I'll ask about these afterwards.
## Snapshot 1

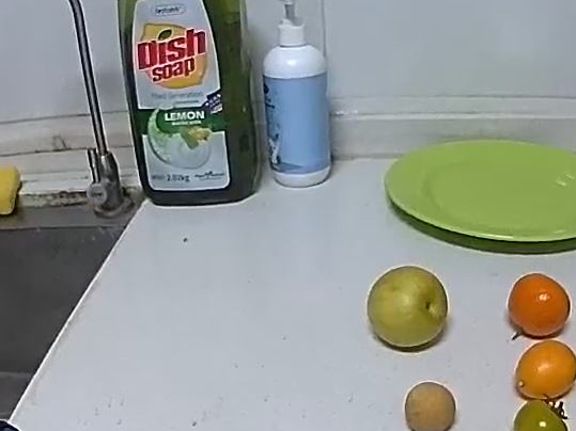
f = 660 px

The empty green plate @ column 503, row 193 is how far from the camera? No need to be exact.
about 23 inches
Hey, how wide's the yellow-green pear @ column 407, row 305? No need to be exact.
about 2 inches
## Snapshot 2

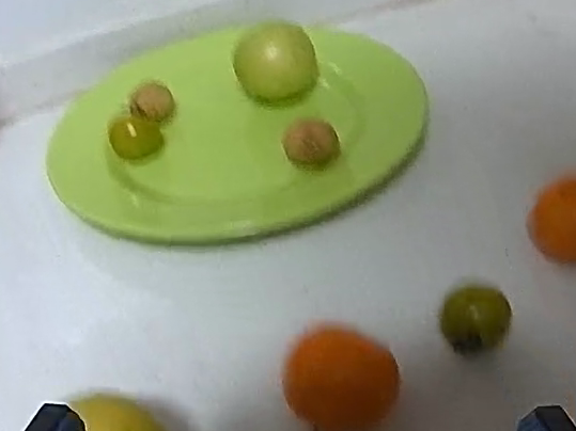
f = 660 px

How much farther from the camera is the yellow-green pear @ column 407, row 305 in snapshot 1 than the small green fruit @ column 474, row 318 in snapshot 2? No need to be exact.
6 inches
